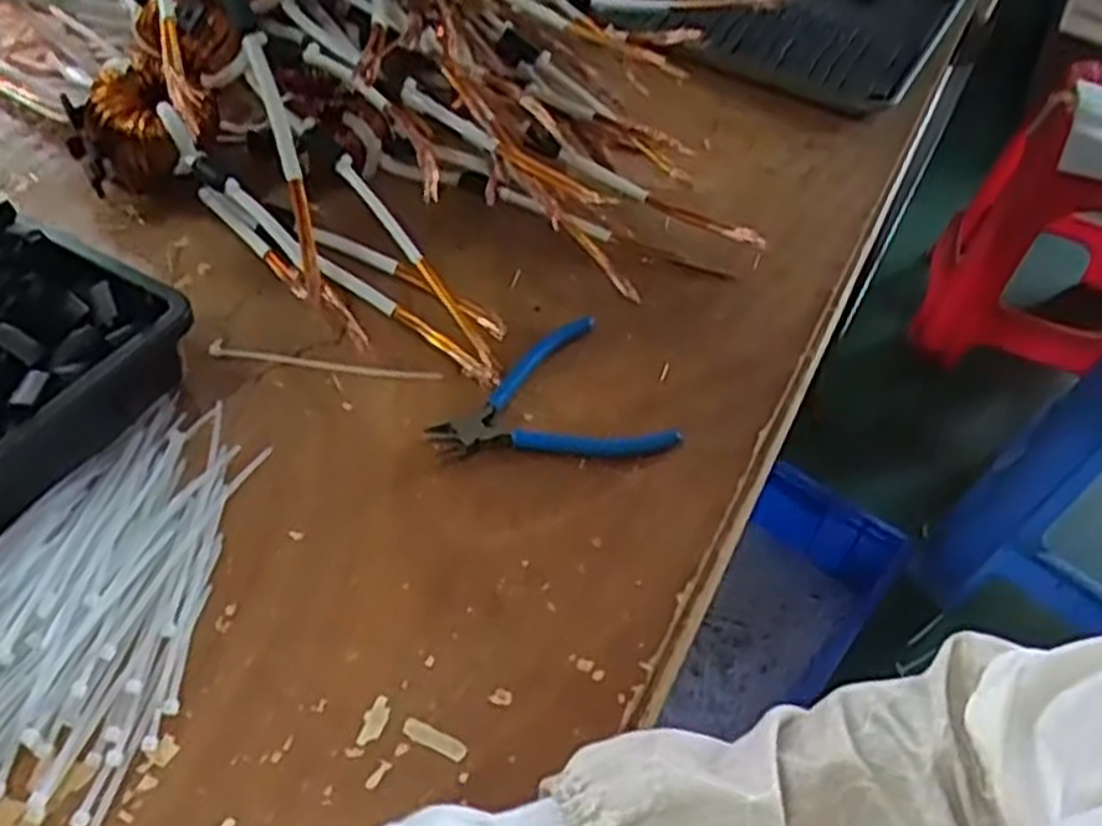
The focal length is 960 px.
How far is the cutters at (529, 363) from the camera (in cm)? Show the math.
Endpoints: (424, 433), (682, 435)
True span ≈ 15.6 cm
Span in the image = √((682 − 424)² + (435 − 433)²) = 258 px
Distance from the camera = focal length × true span / span in the image = 960 × 15.6 / 258 = 58.0 cm
